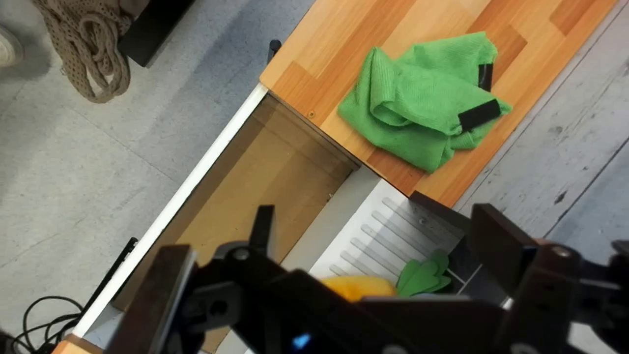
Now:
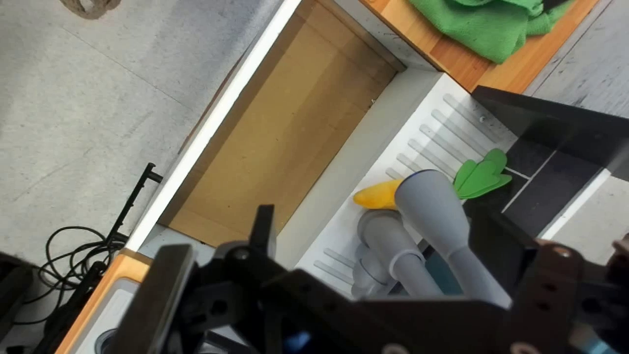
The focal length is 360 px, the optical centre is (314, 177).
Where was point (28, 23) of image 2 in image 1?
[43, 106]
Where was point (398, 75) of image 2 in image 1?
[353, 173]
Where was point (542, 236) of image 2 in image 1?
hidden
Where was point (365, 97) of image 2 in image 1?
[322, 192]
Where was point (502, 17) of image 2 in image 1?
[424, 136]
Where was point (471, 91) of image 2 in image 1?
[408, 195]
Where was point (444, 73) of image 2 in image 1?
[381, 178]
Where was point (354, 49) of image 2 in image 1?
[310, 149]
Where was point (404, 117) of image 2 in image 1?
[347, 216]
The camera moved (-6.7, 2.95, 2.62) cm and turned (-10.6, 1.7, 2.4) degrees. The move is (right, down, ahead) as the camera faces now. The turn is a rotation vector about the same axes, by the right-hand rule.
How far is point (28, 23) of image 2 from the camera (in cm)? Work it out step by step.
In image 1: (43, 106)
Lens distortion: small
With the camera's turn undone = (43, 106) rotated by (10.6, -1.7, -2.4) degrees = (6, 44)
Parallax in x = 6 - 28 = -22 px
Pixels from centre = 6 - 314 = -308 px
Depth = (focal length * move right - pixels from centre * move ahead) / parallax = (360 * (-6.7) - (-308) * 2.62) / (-22) = (-2412 - (-806.96)) / (-22) = -1605.04 / (-22) = 73.0 cm
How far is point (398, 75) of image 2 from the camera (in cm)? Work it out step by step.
In image 1: (353, 173)
Lens distortion: small
With the camera's turn undone = (353, 173) rotated by (10.6, -1.7, -2.4) degrees = (341, 104)
Parallax in x = 341 - 398 = -57 px
Pixels from centre = 341 - 314 = 27 px
Depth = (focal length * move right - pixels from centre * move ahead) / parallax = (360 * (-6.7) - 27 * 2.62) / (-57) = (-2412 - 70.74) / (-57) = -2482.74 / (-57) = 43.6 cm
